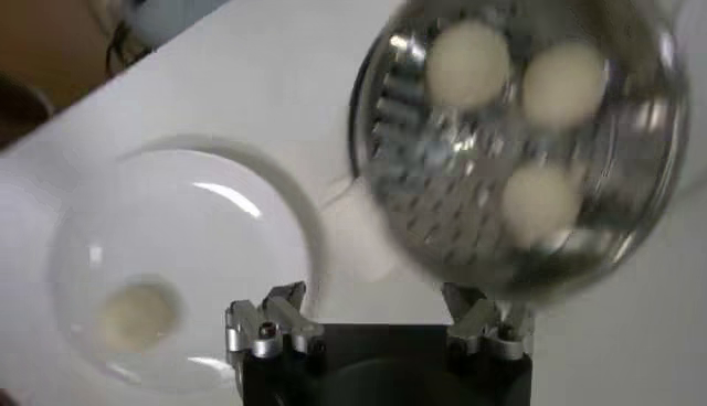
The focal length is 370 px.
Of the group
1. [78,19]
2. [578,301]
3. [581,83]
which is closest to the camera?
[581,83]

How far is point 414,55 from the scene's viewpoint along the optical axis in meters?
0.34

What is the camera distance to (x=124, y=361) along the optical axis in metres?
0.47

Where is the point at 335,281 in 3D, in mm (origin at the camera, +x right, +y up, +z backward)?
(-31, -103, -506)

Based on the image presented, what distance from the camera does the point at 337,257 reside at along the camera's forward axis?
50.3 cm

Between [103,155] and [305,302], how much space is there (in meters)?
0.31

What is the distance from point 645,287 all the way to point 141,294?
740 mm

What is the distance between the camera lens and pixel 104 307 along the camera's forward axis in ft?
1.49

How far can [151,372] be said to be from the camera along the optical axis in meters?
0.47

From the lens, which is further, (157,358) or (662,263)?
(662,263)

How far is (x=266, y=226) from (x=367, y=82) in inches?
9.31

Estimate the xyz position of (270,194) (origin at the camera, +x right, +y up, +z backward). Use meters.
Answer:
(-0.109, 0.016, -0.457)

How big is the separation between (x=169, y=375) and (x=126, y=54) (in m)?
1.00

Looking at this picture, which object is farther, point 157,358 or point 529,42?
point 157,358

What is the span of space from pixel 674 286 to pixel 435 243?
1.650 ft

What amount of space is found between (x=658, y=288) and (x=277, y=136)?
636 mm

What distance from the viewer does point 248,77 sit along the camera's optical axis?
0.46 m

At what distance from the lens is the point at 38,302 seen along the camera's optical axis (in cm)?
44.8

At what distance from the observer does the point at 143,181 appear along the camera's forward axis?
44.4cm

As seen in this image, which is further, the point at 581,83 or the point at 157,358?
the point at 157,358

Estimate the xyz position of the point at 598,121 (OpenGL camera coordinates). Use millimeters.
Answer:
(242, 86, -366)

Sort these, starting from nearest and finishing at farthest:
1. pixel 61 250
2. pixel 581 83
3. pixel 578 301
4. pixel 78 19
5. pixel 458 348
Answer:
pixel 458 348, pixel 581 83, pixel 61 250, pixel 578 301, pixel 78 19

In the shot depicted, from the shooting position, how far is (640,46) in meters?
0.33
